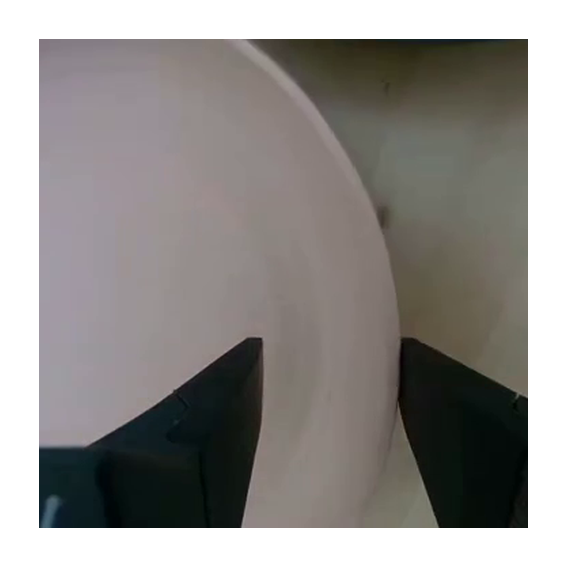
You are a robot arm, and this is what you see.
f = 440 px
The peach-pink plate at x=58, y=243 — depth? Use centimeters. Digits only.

14.5

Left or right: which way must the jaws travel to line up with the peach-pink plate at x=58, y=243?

left

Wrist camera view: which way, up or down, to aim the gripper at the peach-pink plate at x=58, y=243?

up

